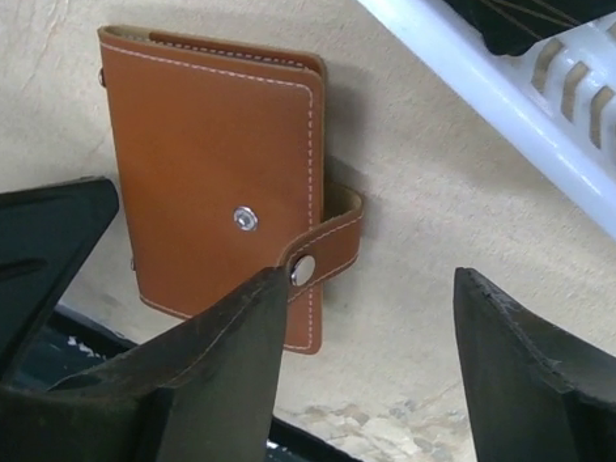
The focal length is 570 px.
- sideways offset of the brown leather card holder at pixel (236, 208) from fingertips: left 4.3 centimetres
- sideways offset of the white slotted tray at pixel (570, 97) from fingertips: right 5.1 centimetres
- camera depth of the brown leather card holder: 18.2 centimetres
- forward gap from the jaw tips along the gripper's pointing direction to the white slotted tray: 3.2 centimetres
